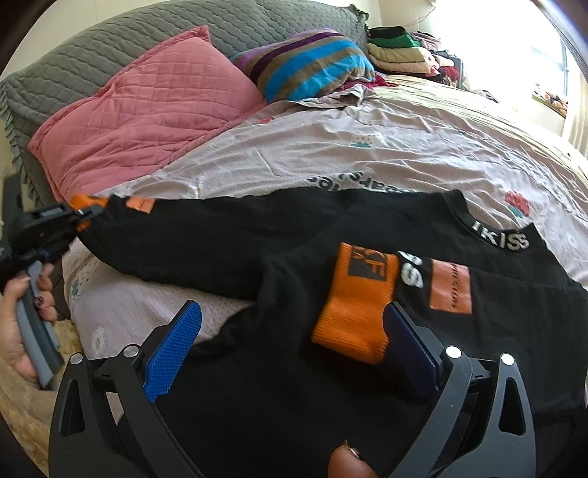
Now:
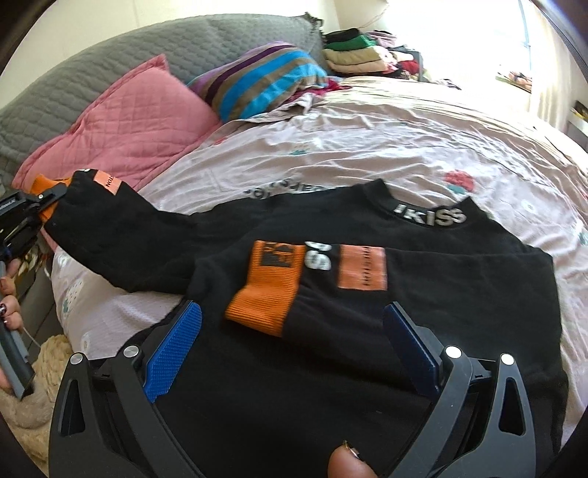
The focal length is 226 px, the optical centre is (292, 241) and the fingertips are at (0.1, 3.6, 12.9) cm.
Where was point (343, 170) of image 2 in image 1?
[415, 173]
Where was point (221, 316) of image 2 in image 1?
[303, 338]
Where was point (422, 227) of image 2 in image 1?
[495, 249]
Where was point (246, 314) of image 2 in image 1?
[339, 338]
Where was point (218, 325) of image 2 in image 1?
[297, 348]
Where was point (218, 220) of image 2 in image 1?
[282, 209]
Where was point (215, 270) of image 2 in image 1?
[289, 275]
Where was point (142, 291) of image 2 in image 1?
[179, 287]
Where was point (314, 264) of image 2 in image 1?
[410, 279]
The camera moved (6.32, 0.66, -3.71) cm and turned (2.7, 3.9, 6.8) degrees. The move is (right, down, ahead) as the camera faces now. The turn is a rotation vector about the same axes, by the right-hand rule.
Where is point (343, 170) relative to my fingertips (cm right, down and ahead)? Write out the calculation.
Match in image 1: (415, 173)
Lens distortion: too large to triangulate
Depth ≈ 31.9 cm
Right of the camera ≈ 7.7 cm
Down from the camera ≈ -10.6 cm
From the fingertips = (right, down, depth) - fingertips = (7.7, -10.6, 31.9) - (0.1, 3.6, 12.9) = (7.6, -14.2, 19.0) cm
If I closed now, would that point be between the fingertips? no
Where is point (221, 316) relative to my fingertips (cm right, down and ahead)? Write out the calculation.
Match in image 1: (303, 338)
Lens distortion: too large to triangulate
Depth ≈ 17.3 cm
Right of the camera ≈ -5.9 cm
Down from the camera ≈ 6.2 cm
From the fingertips = (right, down, depth) - fingertips = (-5.9, 6.2, 17.3) - (0.1, 3.6, 12.9) = (-6.0, 2.6, 4.4) cm
If I closed now, would that point be between the fingertips? no
